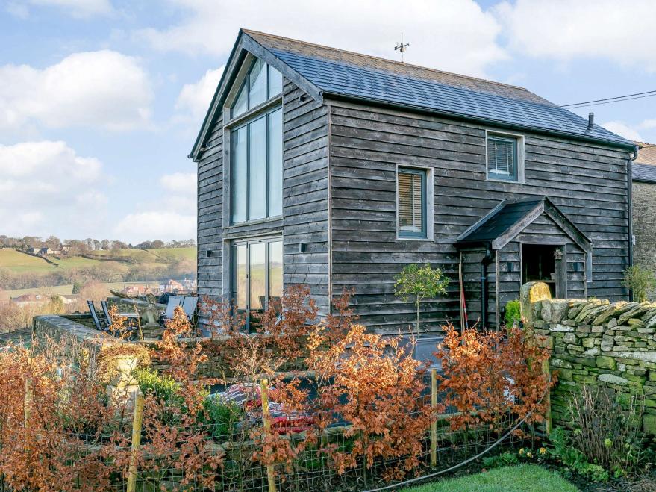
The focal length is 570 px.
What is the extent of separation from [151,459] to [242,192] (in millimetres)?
9494

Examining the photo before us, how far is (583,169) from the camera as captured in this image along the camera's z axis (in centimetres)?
1419

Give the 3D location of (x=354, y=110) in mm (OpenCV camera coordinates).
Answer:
(516, -2593, 10882)

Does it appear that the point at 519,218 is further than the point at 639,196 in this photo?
No

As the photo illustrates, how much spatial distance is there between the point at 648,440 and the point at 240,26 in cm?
1182

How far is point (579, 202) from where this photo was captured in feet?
46.1

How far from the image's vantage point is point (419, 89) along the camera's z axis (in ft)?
42.7

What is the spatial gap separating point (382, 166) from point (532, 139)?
4.44 meters

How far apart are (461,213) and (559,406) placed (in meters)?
5.71

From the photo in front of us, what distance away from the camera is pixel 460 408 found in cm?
656

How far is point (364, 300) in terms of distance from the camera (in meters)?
10.7

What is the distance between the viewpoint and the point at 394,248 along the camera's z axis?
11.2 m

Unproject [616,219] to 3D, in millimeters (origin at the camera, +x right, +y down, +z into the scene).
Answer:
(7462, -677, 14683)

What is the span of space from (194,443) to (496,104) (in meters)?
12.0

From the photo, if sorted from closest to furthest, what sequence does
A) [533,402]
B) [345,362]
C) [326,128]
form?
[345,362], [533,402], [326,128]

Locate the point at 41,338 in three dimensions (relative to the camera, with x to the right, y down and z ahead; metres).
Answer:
(-6.78, 2.19, 13.42)

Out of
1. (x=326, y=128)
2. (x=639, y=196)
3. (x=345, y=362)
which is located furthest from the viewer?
(x=639, y=196)

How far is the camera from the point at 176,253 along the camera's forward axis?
36913mm

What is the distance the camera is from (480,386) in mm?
6721

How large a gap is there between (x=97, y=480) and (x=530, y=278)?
37.1 feet

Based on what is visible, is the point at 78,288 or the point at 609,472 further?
the point at 78,288

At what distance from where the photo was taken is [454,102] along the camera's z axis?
42.2 feet

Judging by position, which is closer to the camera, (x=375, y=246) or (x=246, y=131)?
(x=375, y=246)
